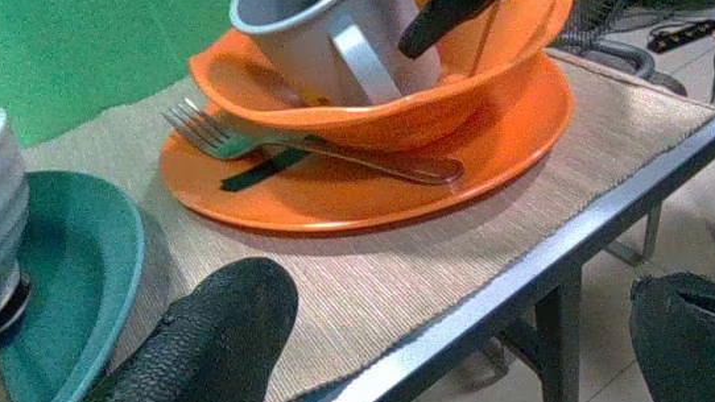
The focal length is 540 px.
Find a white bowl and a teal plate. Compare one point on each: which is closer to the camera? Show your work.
White bowl: pixel (7, 175), depth ≈ 21.3 cm
Teal plate: pixel (81, 255), depth ≈ 24.4 cm
Comparison: 21.3 < 24.4
Closer to the camera: white bowl
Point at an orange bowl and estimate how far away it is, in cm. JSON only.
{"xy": [232, 71], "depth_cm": 26.6}
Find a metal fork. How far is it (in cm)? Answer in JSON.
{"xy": [220, 143], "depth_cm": 29.3}
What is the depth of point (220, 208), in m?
0.255
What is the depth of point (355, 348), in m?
0.198
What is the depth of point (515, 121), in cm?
25.9
